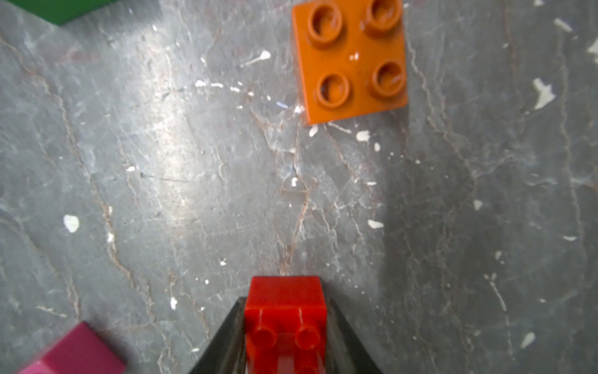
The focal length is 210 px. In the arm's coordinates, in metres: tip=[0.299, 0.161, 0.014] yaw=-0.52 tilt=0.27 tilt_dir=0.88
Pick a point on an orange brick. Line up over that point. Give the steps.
Orange brick: pixel (349, 38)
Going straight down, the gripper lands at: (289, 307)
Error right in the image ~ 0.016 m
Error up in the image ~ 0.097 m
Image right, in the arm's axes = (cos(yaw), sin(yaw)) = (cos(-0.52), sin(-0.52)) = (0.868, -0.497)
Image up, in the arm's axes = (-sin(yaw), cos(yaw)) = (0.497, 0.868)
Move = error right * image right + error up * image up = 0.016 * (0.868, -0.497) + 0.097 * (0.497, 0.868) = (0.062, 0.076) m
Goal = tip + move = (0.299, 0.161) + (0.062, 0.076) = (0.361, 0.237) m
Length of the move = sqrt(0.062**2 + 0.076**2) = 0.098 m
Lined up to begin with (within 0.02 m)? 0.098 >= 0.02, so no
